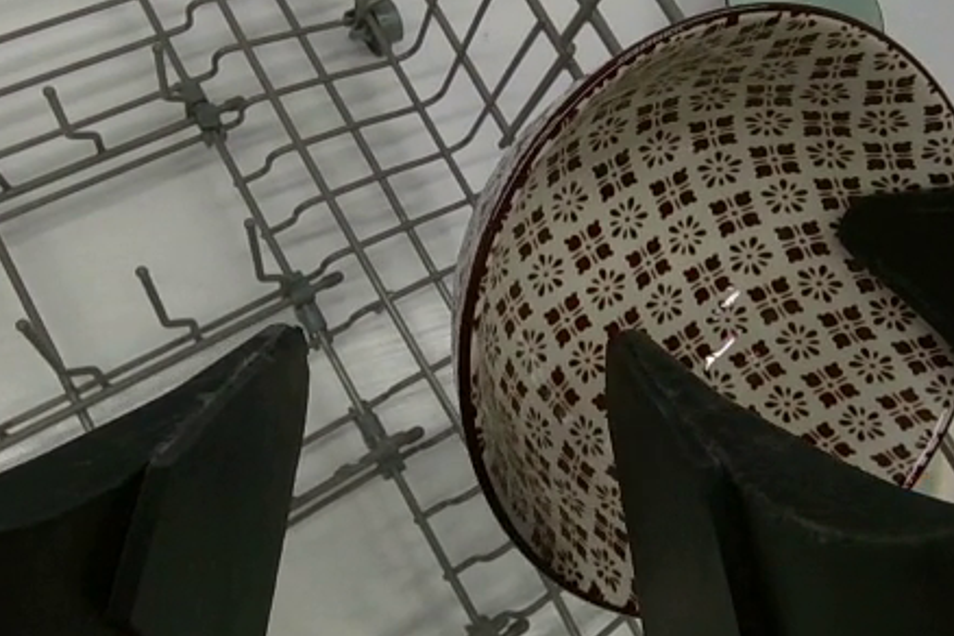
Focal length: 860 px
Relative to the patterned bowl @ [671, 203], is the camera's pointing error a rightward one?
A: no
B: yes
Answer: A: no
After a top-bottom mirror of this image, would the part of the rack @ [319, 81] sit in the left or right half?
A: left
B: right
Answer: A: left
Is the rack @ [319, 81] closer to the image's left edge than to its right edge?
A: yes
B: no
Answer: A: yes
